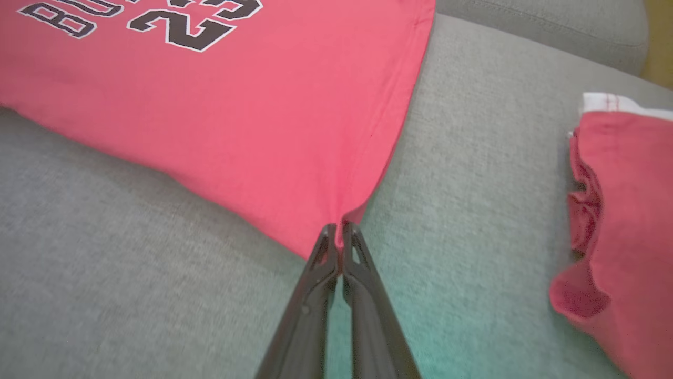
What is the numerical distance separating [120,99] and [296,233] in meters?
0.139

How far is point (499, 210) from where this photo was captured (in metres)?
0.139

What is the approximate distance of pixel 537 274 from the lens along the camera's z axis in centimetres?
12.6

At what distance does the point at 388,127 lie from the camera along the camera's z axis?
150 millimetres

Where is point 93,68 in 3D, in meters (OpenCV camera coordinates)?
(-0.160, -0.093, 0.161)

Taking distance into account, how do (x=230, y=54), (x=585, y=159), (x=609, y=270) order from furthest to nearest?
(x=230, y=54), (x=585, y=159), (x=609, y=270)

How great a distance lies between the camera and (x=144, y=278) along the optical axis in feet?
0.390

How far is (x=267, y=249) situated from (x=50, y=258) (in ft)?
0.360

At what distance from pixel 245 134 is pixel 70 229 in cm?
10.1

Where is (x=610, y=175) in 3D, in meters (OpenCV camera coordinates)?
(0.129, -0.016, 0.116)

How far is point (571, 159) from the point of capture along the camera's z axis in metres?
0.144

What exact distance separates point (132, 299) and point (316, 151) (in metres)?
0.113

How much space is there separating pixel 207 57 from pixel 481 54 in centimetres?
20.8

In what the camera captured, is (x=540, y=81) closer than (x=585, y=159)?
No

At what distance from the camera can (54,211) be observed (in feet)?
0.428

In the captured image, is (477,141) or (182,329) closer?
(182,329)

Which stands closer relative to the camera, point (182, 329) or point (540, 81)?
point (182, 329)

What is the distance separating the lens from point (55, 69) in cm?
15.9

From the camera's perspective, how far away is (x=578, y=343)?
11.5 cm

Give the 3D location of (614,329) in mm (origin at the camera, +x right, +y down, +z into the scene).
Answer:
(109, 47, 96)

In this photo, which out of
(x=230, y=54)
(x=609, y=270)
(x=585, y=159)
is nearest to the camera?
(x=609, y=270)

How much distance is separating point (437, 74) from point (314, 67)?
0.089 metres

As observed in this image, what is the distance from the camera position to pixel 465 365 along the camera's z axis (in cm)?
11.0
